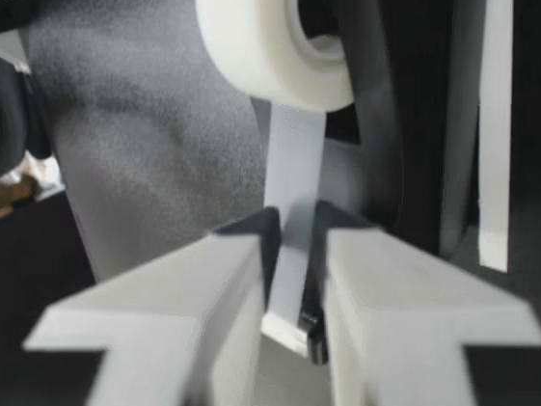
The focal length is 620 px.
1. Please determine how far apart the tape strip at pixel (296, 155) and the surface at (242, 37) are. Give it in mm.
34 mm.
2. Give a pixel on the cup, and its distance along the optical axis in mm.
I can't find the cup in this picture.
3. Depth estimate for the surface at (128, 230), please. Give it in mm.
378 mm.
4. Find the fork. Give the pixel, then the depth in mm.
I can't find the fork in this picture.
5. Do you have the roll in sight? (Y/N)
Y.
6. Judge whether the surface at (312, 137) lies more than 200 mm away from the camera. (Y/N)
N.
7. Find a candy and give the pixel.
I'd need a view that shows the candy, and this one doesn't.
